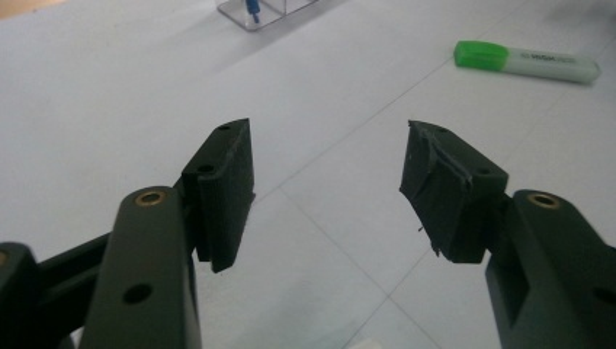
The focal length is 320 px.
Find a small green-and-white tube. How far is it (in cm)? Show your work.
Pixel: (480, 54)
Endpoints: (525, 75), (529, 49)
Apparent size = sqrt((529 - 525)^2 + (75 - 49)^2) = 26 px
Actual size: about 2.3 cm
Depth = focal length * actual size / apparent size = 320 * 2.3 / 26 = 28.3 cm
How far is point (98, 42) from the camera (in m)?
0.275
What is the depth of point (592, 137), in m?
0.246
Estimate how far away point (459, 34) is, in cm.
31.2
